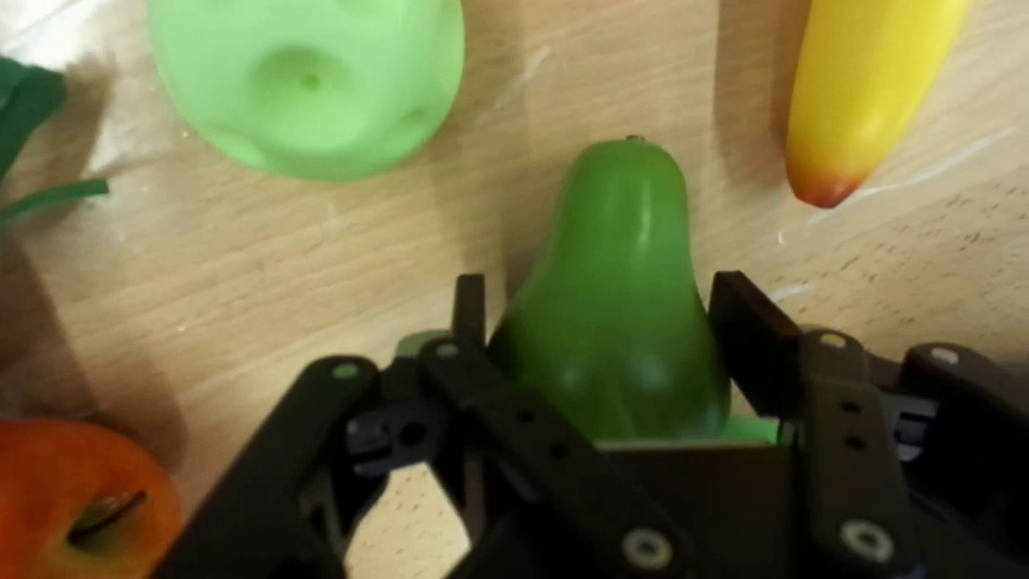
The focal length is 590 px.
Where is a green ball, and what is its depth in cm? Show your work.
Pixel: (312, 83)
Edge pixels: (168, 90), (457, 90)
Apparent size = 457 - 168 = 289 px
Physical size ~ 6.2 cm
Depth = focal length * physical size / apparent size = 590 * 6.2 / 289 = 12.7 cm
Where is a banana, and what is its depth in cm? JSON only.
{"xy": [877, 41], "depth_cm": 13.5}
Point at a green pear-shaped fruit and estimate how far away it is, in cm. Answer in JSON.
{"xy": [601, 340], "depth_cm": 13.0}
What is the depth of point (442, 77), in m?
0.131
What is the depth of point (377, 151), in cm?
13.7
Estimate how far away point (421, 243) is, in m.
0.174
